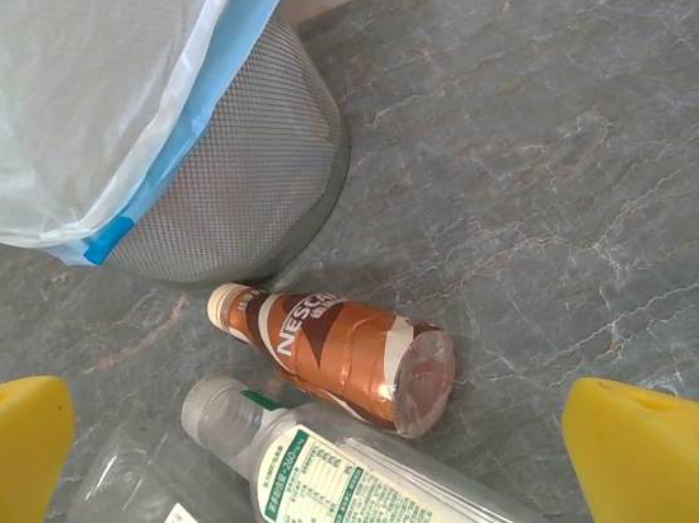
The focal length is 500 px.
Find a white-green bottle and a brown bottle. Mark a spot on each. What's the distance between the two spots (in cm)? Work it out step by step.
White-green bottle: pixel (315, 466), depth ≈ 21.9 cm
Brown bottle: pixel (380, 364), depth ≈ 22.4 cm
Gap in the image plane ≈ 5.3 cm
Depth gap = 22.4 − 21.9 = 0.5 cm
Total distance = √(gap in the image plane² + depth gap²) = √(5.3² + 0.5²) = 5.3 cm
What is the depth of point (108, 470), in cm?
34.9
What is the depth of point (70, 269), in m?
0.479
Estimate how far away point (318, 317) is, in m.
0.258
